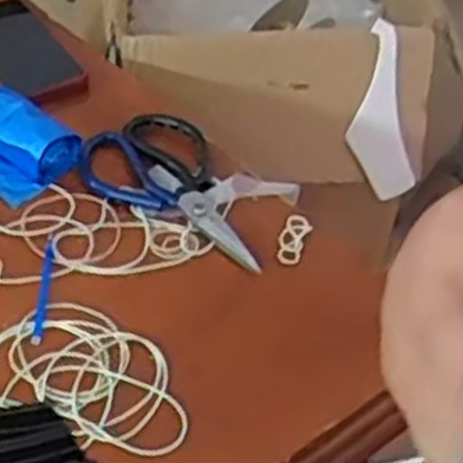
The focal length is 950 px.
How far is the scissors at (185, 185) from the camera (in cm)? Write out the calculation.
Edges: (79, 170), (257, 261)
Actual size across the view: about 16.0 cm
Size in the image = sqrt((257 - 79)^2 + (261 - 170)^2) = 200 px
Depth = focal length * actual size / size in the image = 950 * 16.0 / 200 = 76.0 cm
